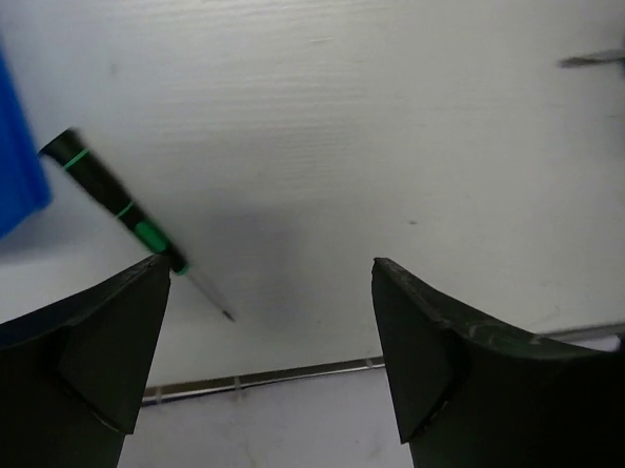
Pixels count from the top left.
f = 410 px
Were the blue tray near <0, 181> exchanged with an item placed at the very middle of the picture, in which direction, left or right, would the blue tray near <0, 181> be carried?
right
Suppose the thin green-handled screwdriver near <67, 149> stays put and the gripper edges right from the camera's view. Does the gap between them shrink?
no
If a spotlight crossed the photo starting at the left edge, would it light the blue tray near <0, 181> after or before lighting the centre?
before
